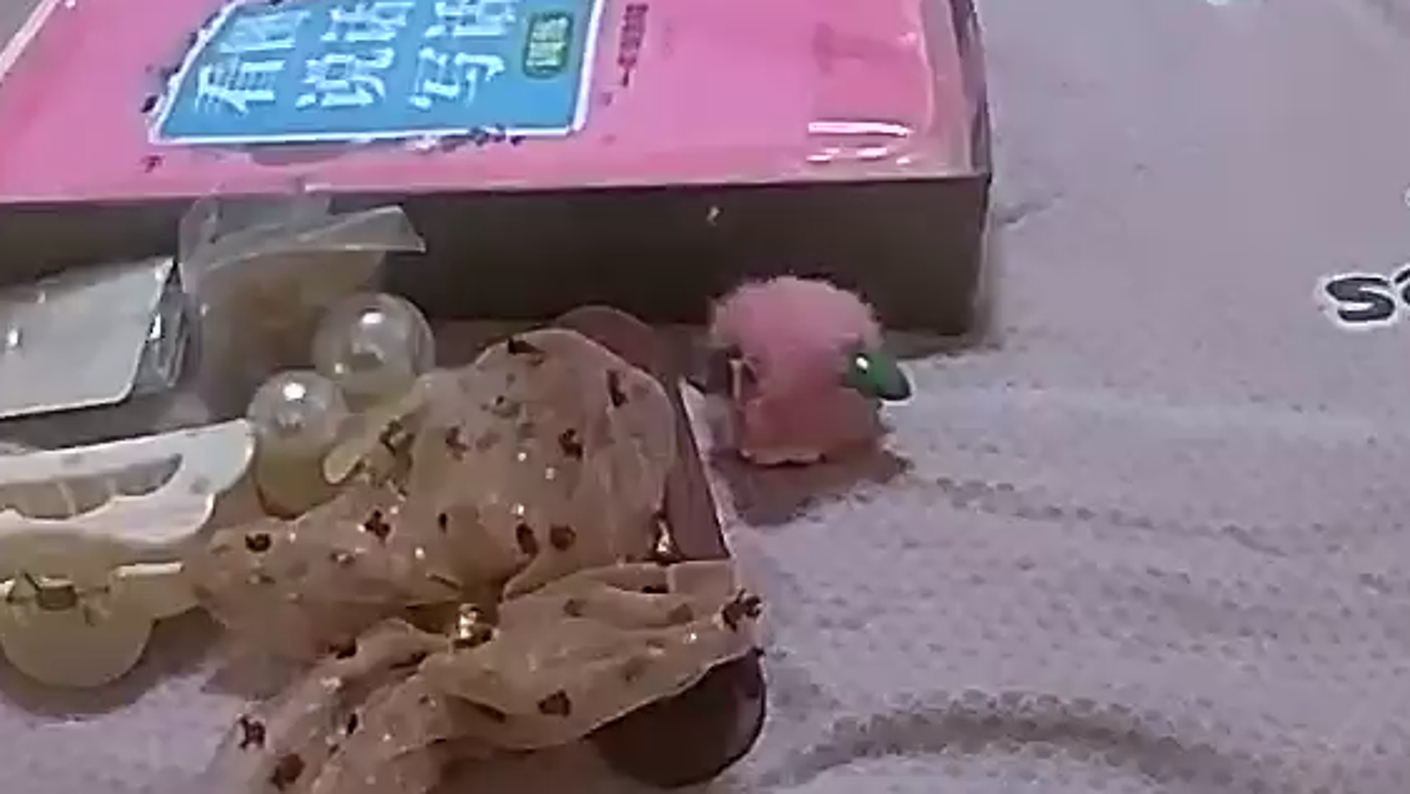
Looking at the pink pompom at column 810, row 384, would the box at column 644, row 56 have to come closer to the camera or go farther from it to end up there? closer
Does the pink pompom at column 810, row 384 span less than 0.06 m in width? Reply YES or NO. YES
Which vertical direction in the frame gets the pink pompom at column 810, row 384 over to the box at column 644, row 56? up
